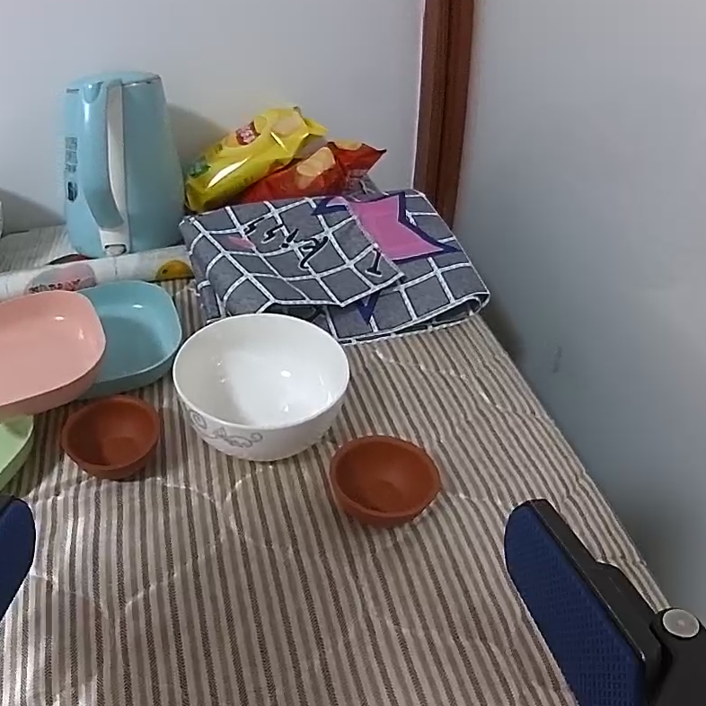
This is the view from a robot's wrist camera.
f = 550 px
Prompt: Can you tell me if the pink plate at (22, 356) is right or left of the white bowl at (261, 383) in this shot?
Response: left

Prompt: With the gripper camera view in mind, would the white bowl at (261, 383) be wider than 9.2 cm? (yes/no)
Response: yes

